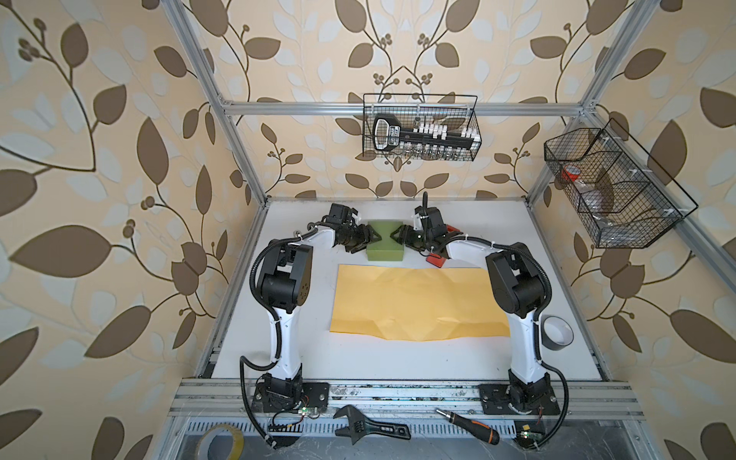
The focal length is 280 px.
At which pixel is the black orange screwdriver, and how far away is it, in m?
(474, 427), 0.693 m
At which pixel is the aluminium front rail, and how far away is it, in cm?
(414, 404), 75.0 cm
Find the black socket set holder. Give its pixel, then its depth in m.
(388, 133), 0.853 m
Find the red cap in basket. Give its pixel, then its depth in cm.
(572, 174), 81.9 cm
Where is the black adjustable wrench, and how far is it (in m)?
(357, 425), 0.707 m
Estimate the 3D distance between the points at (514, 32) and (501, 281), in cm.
69.0
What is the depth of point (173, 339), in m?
0.76
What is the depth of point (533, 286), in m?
0.57
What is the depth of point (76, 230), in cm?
53.4
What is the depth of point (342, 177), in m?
1.19
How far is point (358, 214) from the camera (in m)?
1.00
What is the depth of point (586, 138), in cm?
94.0
